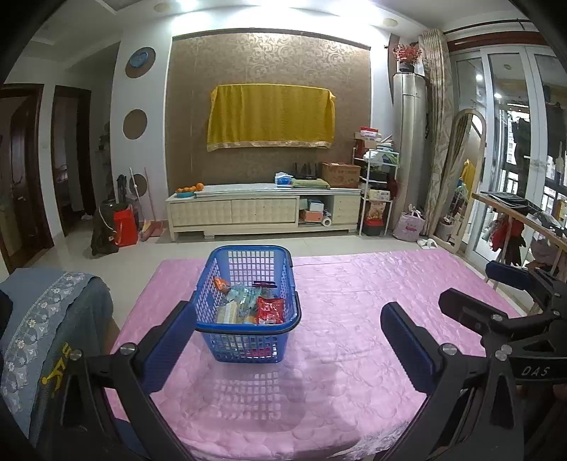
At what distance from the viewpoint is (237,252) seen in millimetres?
450

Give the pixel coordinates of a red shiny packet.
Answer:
(271, 310)

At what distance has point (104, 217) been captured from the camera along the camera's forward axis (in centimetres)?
127.5

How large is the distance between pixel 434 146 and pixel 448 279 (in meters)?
1.598

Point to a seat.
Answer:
(53, 318)

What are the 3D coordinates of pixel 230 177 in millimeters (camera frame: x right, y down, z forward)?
(-475, -501, 1728)

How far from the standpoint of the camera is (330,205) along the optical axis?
65.99 inches

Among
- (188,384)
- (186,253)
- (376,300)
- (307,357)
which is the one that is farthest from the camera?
(186,253)

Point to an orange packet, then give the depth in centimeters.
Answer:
(222, 283), 40.0 centimeters

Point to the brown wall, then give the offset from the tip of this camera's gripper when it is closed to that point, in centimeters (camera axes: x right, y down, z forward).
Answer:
(271, 117), offset (-12.2, -99.5, 141.4)

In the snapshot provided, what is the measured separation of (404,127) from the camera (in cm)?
148.0

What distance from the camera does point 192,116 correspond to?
146.7 cm

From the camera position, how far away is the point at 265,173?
68.82 inches

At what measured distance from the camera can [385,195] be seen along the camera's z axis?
1608 mm

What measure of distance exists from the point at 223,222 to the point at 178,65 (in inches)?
57.71

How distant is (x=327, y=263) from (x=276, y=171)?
4.345 ft

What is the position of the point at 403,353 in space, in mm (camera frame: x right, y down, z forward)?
(53, 52, 78)

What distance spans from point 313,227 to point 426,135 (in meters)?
1.356

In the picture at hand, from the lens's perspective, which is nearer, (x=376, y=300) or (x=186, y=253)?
(x=376, y=300)

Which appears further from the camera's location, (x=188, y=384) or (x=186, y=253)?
(x=186, y=253)

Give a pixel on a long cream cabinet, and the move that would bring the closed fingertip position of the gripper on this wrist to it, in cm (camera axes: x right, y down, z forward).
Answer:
(262, 209), offset (-17.8, -24.1, 144.0)

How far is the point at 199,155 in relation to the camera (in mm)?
1616
